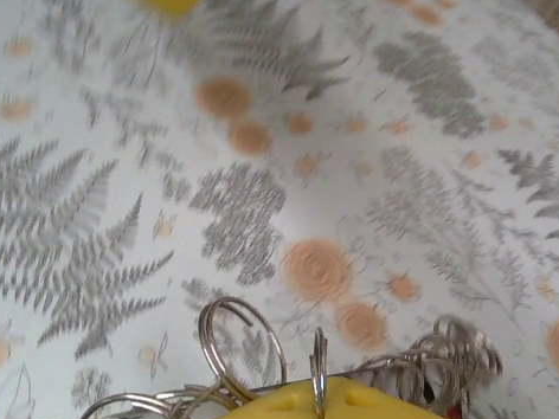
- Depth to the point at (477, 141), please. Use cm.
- 36.3 centimeters
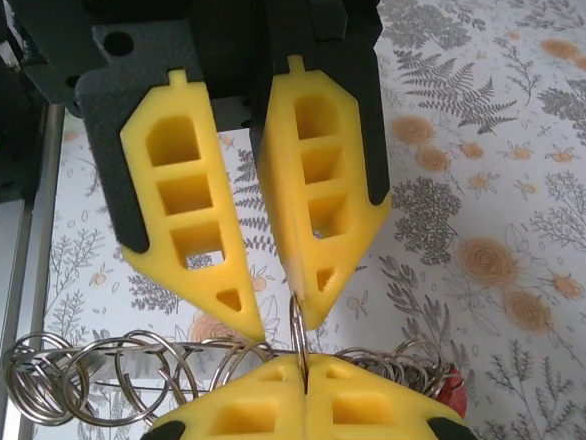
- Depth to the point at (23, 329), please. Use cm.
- 26.1 centimeters
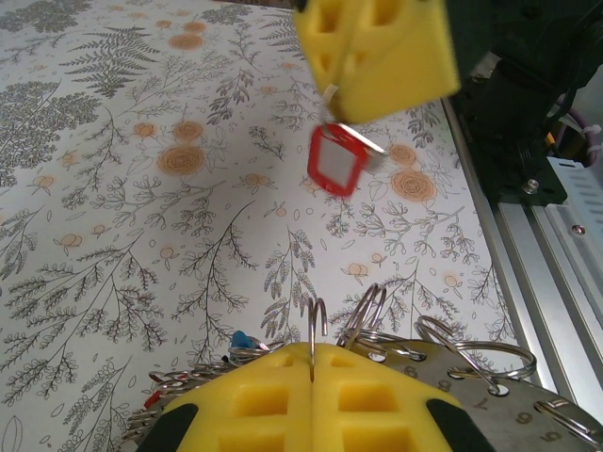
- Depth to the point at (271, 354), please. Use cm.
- 8.3 centimeters
